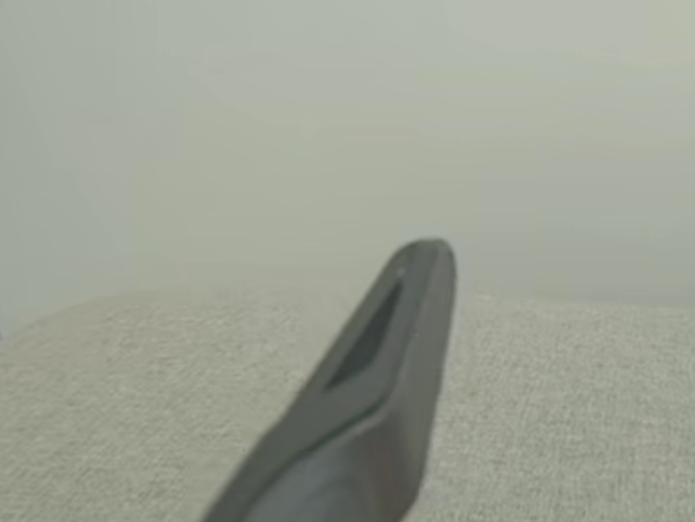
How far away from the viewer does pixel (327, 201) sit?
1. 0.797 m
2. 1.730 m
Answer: 1.
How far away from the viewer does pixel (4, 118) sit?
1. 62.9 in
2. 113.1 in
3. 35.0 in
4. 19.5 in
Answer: 3.
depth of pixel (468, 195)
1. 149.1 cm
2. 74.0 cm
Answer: 2.
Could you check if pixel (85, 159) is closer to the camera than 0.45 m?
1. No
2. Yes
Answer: 1.
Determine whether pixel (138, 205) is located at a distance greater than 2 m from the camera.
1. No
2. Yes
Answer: 1.
